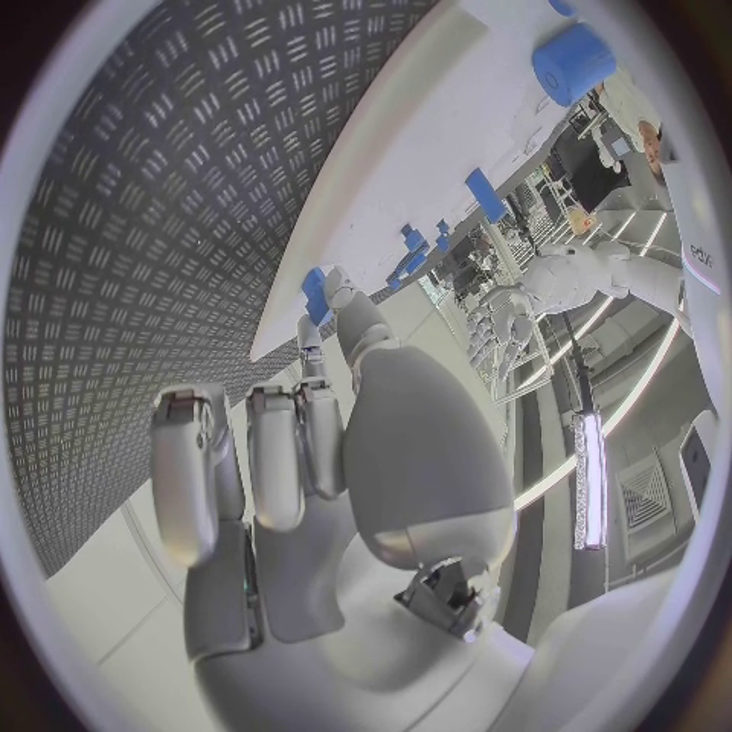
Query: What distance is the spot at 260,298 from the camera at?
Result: 4.7 inches or so.
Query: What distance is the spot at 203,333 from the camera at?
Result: 3.8 inches or so.
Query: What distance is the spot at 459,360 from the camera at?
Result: 49.4 inches or so.
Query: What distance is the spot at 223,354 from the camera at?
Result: 5.4 inches or so.
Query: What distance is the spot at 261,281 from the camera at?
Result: 4.2 inches or so.
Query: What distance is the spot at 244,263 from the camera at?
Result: 3.3 inches or so.
